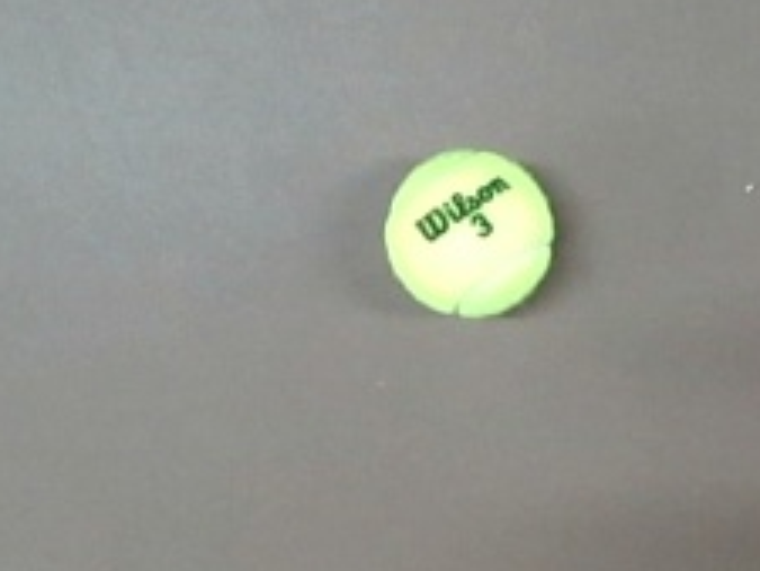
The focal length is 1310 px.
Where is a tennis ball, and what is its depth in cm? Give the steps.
Position in the image: (467, 234)
Opposite edges: (386, 233), (552, 233)
Apparent span = 552 − 386 = 166 px
Physical span ≈ 6.7 cm
Depth = focal length × physical span / apparent span = 1310 × 6.7 / 166 = 52.9 cm
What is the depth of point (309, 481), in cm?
59.5
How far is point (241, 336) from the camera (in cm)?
58.5
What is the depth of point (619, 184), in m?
0.575
